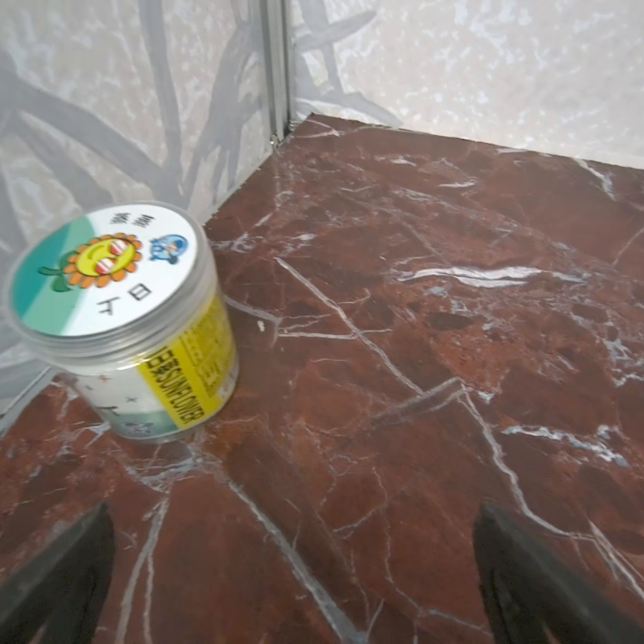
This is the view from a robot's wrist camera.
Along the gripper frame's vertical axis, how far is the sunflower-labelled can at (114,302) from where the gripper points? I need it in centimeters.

up 3.1cm

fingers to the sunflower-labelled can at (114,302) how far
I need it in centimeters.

9.8cm

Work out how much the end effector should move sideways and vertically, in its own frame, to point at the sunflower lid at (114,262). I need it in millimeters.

left 74mm / up 40mm

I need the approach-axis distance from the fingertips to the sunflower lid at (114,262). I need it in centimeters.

8.2cm

